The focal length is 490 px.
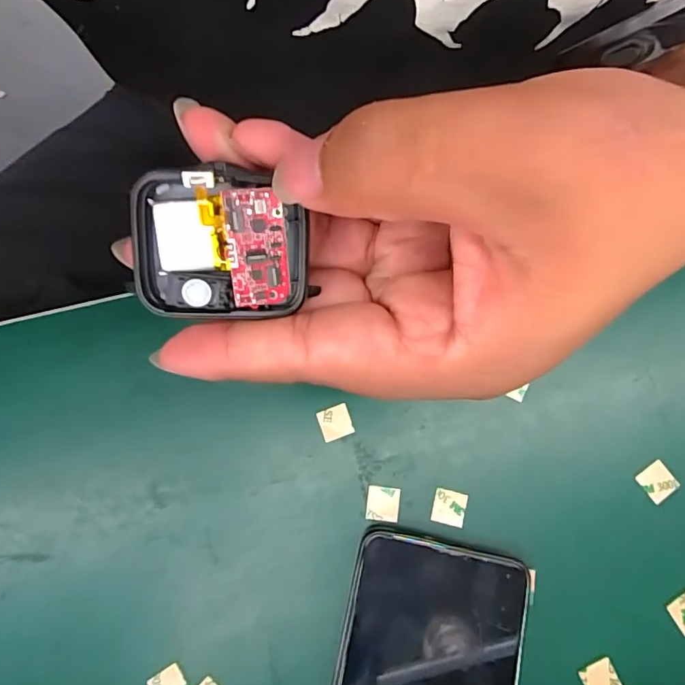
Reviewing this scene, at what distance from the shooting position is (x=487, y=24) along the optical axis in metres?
0.178

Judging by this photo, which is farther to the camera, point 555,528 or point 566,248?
point 555,528

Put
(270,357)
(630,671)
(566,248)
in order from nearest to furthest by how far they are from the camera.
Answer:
(566,248) → (270,357) → (630,671)

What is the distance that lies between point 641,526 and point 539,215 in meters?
0.207

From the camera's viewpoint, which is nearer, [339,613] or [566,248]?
[566,248]

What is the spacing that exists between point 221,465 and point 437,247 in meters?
0.165

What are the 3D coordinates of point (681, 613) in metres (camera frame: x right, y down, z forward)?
(0.156, 0.125, 0.224)

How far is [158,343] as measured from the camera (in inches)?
10.17

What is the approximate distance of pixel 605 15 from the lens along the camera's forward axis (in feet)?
0.565

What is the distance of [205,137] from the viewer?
0.121 metres

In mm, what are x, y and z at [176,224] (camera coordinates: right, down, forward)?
(-42, -30, 125)

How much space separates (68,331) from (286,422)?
0.125 metres

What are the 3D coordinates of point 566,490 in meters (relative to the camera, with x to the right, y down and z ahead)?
(0.109, 0.071, 0.236)

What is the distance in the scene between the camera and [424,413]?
24.5 centimetres

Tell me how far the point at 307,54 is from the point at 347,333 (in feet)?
0.507

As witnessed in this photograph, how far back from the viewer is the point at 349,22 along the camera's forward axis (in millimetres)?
189

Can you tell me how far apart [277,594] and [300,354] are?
0.165 m

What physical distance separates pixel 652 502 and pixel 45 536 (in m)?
0.291

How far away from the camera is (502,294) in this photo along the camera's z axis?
0.108 meters

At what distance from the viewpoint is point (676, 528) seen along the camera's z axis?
0.230 metres

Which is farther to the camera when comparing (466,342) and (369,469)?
(369,469)

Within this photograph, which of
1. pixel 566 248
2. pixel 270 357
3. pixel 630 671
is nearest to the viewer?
pixel 566 248

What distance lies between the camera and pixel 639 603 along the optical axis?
0.228m
